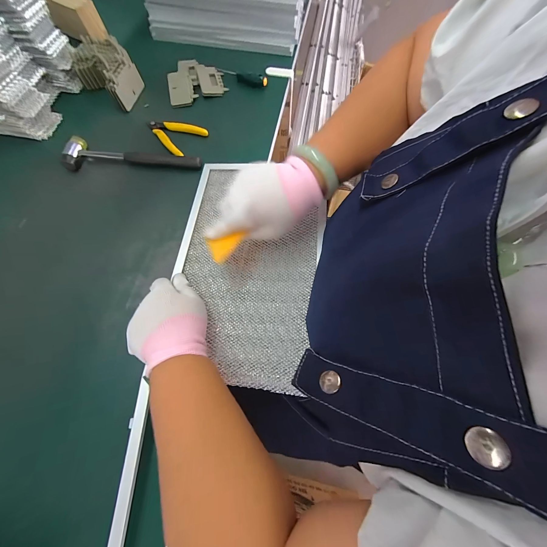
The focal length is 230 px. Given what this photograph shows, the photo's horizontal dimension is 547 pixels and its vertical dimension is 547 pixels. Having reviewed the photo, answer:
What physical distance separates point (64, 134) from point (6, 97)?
0.266ft

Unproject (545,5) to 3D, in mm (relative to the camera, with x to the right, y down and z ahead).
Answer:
(164, -161, 140)

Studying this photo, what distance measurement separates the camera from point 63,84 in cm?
47.4

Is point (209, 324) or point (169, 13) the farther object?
point (169, 13)

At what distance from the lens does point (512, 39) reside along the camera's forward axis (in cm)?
15.1

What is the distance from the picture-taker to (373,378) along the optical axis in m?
0.140

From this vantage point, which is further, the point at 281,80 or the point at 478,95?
the point at 281,80

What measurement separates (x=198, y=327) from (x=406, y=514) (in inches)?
8.68

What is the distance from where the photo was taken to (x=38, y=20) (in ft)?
1.324

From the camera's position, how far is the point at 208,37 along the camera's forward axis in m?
0.538

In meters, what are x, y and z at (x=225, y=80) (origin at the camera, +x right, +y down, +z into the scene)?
(-0.107, -0.432, 0.518)

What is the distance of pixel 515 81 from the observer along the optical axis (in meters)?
0.151

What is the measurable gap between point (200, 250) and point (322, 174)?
0.204 metres

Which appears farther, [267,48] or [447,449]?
[267,48]

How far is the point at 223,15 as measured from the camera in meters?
0.504

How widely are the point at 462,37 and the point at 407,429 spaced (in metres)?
0.288

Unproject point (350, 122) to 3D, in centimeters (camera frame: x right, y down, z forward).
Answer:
(9.2, -17.9, 27.6)

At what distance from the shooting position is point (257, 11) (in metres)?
0.489

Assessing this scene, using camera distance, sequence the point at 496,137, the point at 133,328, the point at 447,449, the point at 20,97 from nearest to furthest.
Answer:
the point at 447,449 → the point at 496,137 → the point at 133,328 → the point at 20,97

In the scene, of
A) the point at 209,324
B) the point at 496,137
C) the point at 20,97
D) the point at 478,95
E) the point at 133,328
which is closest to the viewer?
the point at 496,137

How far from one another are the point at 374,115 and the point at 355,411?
304 mm

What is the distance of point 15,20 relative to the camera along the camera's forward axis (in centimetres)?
38.8

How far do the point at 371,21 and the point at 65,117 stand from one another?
1.001 metres
